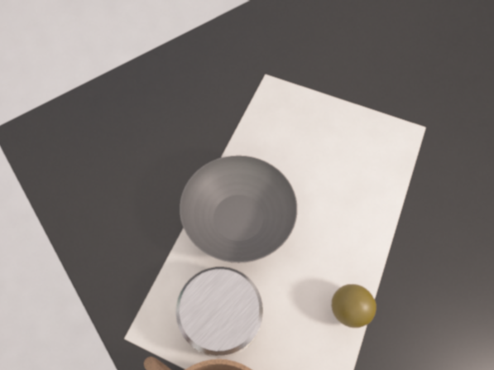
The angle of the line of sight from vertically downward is 27°.
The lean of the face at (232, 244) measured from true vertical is 59°.
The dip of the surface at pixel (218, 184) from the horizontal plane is 37°.
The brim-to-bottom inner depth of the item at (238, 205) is 3 cm.
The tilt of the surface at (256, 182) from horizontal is 37°.
